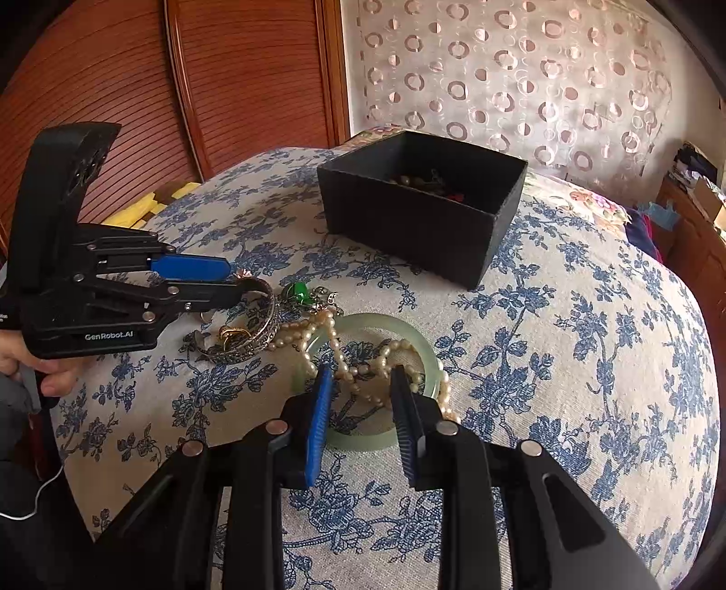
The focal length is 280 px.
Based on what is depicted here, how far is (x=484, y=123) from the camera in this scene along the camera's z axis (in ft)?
4.915

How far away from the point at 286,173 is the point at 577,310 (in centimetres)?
35.3

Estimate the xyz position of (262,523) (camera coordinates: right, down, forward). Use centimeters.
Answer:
(-2.1, 4.6, 4.4)

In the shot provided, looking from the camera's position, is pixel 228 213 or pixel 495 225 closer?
pixel 495 225

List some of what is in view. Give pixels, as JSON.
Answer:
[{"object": "pearl necklace", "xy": [339, 356]}, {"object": "jade bangle", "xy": [409, 331]}]

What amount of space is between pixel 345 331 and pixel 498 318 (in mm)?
92

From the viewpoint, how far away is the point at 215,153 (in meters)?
0.748

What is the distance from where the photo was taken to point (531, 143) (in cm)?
140.5

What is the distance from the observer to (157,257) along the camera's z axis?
0.150 meters

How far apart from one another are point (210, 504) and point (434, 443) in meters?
0.066

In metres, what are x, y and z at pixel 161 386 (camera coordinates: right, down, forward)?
(-0.124, 0.050, 0.136)

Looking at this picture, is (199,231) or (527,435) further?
(199,231)

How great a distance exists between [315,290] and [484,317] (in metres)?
0.106

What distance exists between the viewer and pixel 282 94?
84.9 cm

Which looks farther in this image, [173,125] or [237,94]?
[237,94]

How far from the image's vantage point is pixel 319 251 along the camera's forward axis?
0.677 feet

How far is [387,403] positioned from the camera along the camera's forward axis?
0.414 feet

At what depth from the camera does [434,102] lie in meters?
1.567
